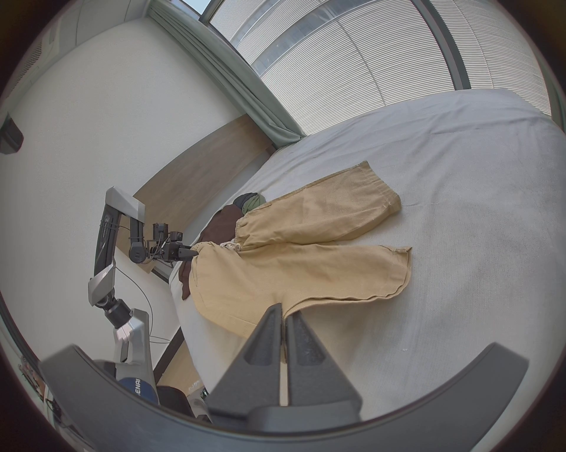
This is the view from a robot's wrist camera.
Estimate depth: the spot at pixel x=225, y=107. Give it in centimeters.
112.1

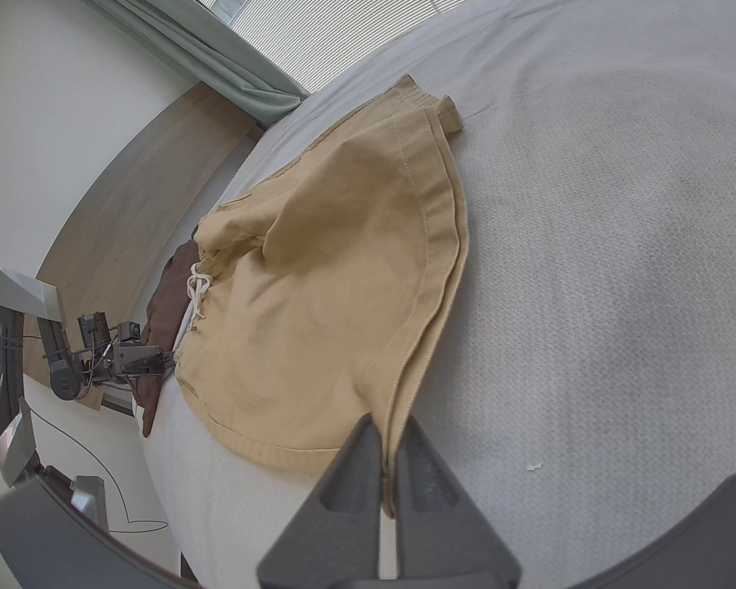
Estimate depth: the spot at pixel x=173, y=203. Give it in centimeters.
87.2

